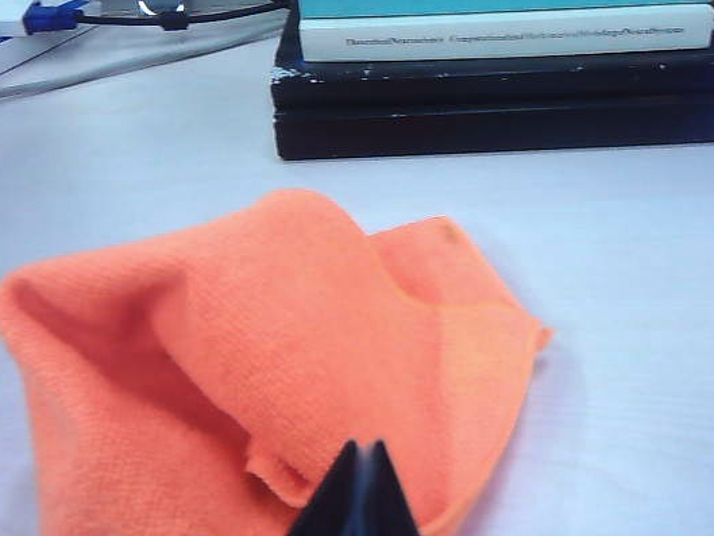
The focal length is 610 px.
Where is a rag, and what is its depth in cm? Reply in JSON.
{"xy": [265, 361], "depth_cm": 18.3}
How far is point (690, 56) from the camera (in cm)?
37.6
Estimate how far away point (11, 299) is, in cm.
18.4
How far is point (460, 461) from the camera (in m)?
0.204
